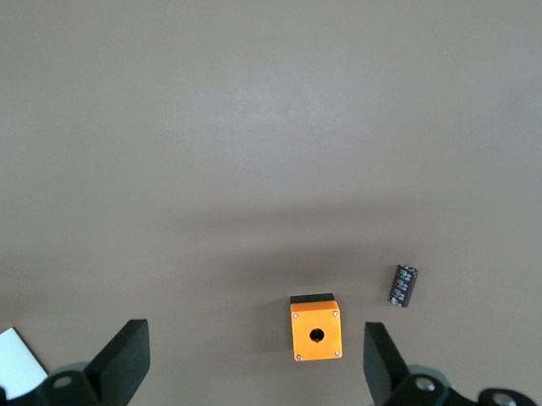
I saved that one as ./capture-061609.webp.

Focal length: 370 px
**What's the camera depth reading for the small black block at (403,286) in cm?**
Somewhere near 57.0 cm.

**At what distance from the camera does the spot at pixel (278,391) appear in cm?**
The camera is 62.6 cm from the spot at pixel (278,391).

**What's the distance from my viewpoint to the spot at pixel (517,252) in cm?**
58.6 cm or so.

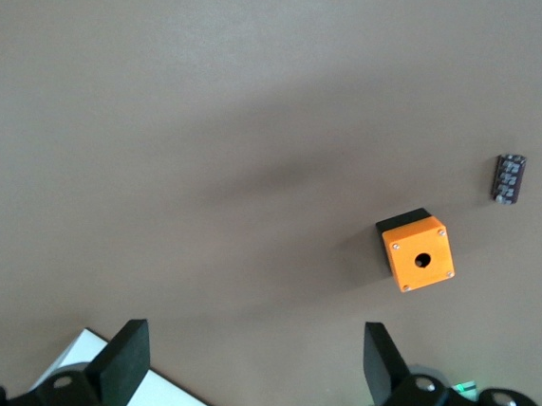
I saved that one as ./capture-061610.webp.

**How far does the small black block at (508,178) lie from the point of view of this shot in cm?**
46.4 cm from the camera.

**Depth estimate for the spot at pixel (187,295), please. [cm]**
Maybe 54.7 cm.

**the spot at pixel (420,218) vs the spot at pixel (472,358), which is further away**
That's the spot at pixel (472,358).

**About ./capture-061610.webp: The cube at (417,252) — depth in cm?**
That's 45.7 cm.

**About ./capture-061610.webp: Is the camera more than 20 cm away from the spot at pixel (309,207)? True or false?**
True.

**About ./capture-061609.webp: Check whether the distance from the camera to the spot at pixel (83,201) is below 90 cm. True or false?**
True.

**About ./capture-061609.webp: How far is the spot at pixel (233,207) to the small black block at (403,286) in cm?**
The distance is about 29.4 cm.

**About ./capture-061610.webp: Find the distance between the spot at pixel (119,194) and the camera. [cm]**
I'd say 48.9 cm.

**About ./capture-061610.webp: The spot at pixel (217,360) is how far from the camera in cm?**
59.3 cm or so.

